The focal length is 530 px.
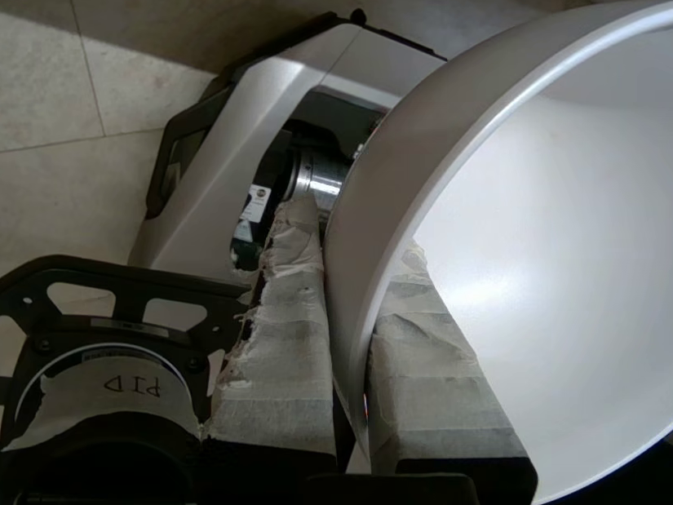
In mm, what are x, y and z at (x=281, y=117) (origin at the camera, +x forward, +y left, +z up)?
(747, 78, 191)

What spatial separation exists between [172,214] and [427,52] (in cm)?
44.5

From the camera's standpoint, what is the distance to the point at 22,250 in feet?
3.19

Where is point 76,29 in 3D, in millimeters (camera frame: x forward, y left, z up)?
(833, 429, 368)

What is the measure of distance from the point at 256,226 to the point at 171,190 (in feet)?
0.48

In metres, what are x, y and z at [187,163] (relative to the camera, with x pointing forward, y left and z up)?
(0.776, 0.223, 0.133)

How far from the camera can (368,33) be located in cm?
73.8

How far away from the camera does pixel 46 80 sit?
853mm

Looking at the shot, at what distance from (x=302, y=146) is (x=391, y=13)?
14.26 inches

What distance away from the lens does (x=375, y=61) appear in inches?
29.49

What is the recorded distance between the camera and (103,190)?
96.8cm

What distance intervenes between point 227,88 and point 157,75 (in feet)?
0.81

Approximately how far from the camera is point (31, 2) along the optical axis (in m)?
0.80

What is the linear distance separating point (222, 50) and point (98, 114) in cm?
24.7

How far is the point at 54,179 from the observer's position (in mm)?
932

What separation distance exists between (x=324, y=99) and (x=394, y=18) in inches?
13.98

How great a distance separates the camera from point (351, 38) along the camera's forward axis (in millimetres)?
733

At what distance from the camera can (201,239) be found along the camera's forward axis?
795mm
